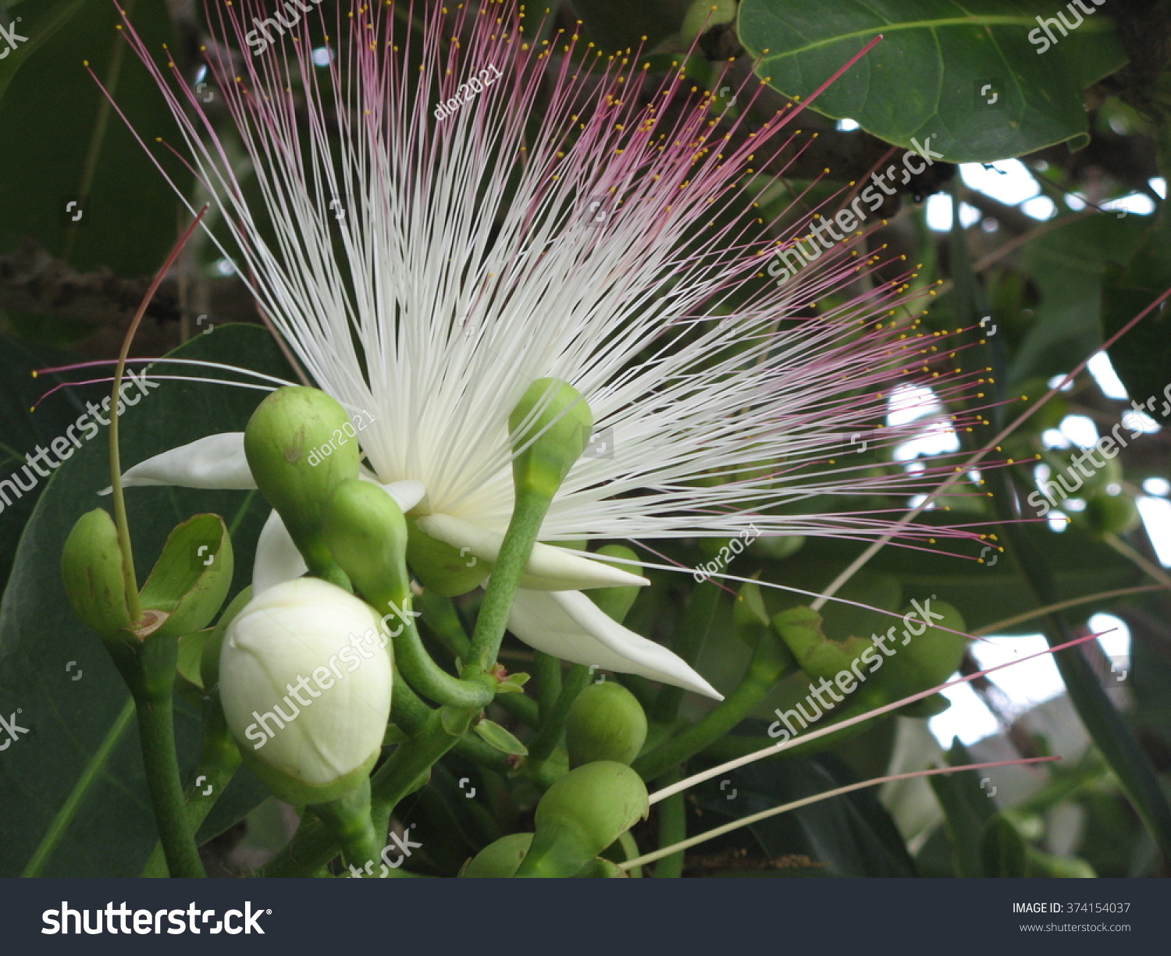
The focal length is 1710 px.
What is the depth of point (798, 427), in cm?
33.3
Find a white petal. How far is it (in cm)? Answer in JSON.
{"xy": [540, 559], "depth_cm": 28.3}
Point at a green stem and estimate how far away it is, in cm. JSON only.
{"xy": [163, 752], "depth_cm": 27.3}
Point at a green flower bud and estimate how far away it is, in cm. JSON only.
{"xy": [306, 688], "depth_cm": 24.1}
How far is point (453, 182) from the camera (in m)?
0.34
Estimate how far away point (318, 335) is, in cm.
32.7
